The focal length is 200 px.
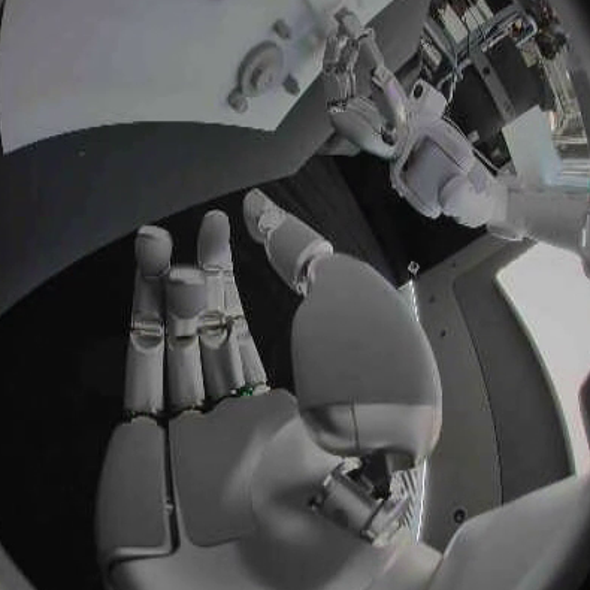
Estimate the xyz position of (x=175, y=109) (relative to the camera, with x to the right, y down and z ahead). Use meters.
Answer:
(-0.114, -0.145, 0.140)

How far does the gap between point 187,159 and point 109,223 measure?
0.129m

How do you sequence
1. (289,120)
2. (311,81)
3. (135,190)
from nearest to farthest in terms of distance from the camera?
(135,190), (311,81), (289,120)

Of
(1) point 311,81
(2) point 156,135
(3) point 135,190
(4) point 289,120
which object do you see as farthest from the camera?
(4) point 289,120

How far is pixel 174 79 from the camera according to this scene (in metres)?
0.111

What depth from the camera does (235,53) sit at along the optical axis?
13.2cm

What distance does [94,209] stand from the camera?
0.468 ft

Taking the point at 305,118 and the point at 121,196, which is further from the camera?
the point at 305,118

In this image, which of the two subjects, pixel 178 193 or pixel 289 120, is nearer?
pixel 178 193

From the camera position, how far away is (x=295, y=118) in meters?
0.370

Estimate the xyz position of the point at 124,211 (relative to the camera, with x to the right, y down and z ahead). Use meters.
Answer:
(-0.222, -0.086, 0.194)

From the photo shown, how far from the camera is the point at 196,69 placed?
0.390ft

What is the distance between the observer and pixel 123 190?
6.51 inches

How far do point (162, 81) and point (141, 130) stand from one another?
4.7cm

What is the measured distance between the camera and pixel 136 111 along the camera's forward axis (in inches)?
4.15

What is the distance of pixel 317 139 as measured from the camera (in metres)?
0.642

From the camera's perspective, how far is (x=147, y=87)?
3.78 inches

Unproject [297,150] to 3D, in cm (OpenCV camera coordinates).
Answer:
(1.8, -37.7, 59.2)

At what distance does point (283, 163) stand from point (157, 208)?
1.480 ft

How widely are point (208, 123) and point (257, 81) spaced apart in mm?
77

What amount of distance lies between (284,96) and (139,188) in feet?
0.812

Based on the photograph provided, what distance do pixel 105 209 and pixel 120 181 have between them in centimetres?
3.8

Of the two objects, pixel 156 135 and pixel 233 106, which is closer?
pixel 156 135
